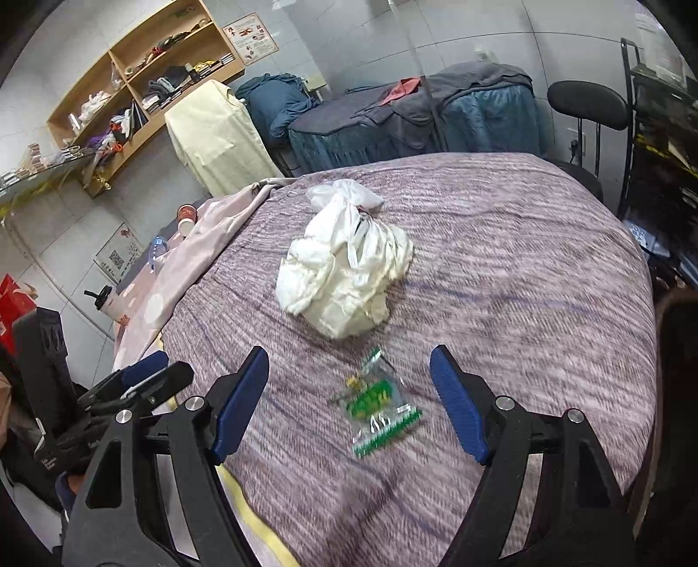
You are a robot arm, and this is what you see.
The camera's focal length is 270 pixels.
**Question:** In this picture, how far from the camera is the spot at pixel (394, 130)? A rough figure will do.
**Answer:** Around 0.66 metres

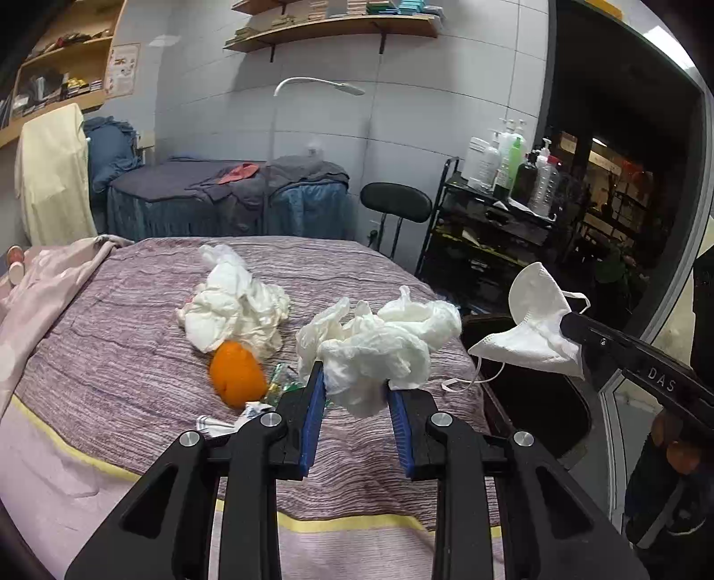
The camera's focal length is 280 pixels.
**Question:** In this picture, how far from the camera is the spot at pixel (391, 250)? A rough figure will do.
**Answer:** Around 1.23 metres

